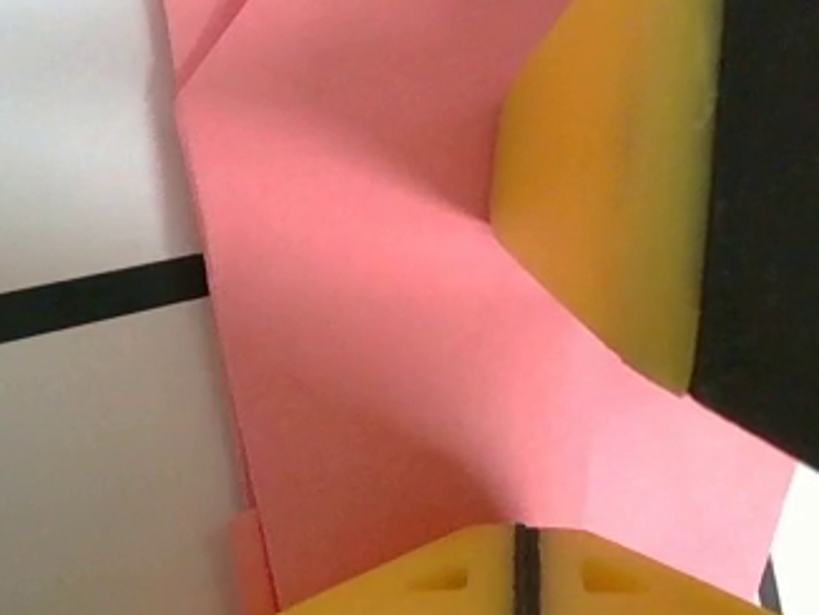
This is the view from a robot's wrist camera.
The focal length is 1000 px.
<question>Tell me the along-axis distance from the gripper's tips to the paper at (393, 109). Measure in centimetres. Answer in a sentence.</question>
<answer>In the pointing direction, the distance still to close between the jaws and the paper at (393, 109) is 2.7 centimetres.</answer>
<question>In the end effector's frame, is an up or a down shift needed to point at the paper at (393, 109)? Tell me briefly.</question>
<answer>The gripper should go up.</answer>
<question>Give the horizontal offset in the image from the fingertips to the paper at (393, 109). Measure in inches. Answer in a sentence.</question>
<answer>The lateral shift required before the jaws line up with the paper at (393, 109) is 0.5 inches left.</answer>
